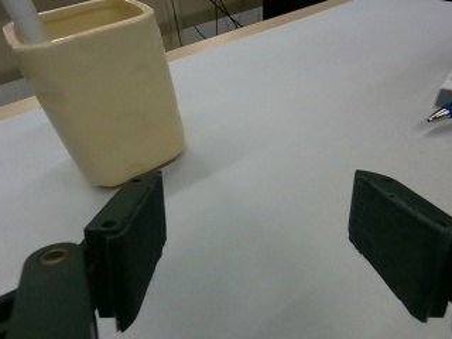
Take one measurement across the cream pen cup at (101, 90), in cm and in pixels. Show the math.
Physical span ~ 7.9 cm
Endpoints: (44, 110), (168, 69)
Apparent span = sqrt((168 - 44)**2 + (110 - 69)**2) = 131 px
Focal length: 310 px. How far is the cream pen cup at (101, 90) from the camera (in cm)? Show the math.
Depth = focal length * physical span / apparent span = 310 * 7.9 / 131 = 18.7 cm
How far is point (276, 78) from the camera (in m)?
0.35
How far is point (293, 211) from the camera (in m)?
0.20
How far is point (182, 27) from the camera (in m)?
1.63
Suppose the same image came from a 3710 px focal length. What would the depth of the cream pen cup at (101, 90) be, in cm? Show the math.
Depth = focal length * physical span / apparent span = 3710 * 7.9 / 131 = 223.7 cm
